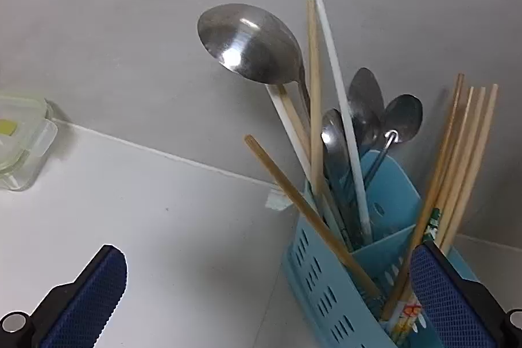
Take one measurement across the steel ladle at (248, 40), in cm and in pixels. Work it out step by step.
Actual size ≈ 6.8 cm
Opposite edges: (203, 12), (306, 76)
Size in the image = sqrt((306 - 203)^2 + (76 - 12)^2) = 121 px
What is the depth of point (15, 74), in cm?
39.7
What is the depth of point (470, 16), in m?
0.20
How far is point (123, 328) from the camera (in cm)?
27.9
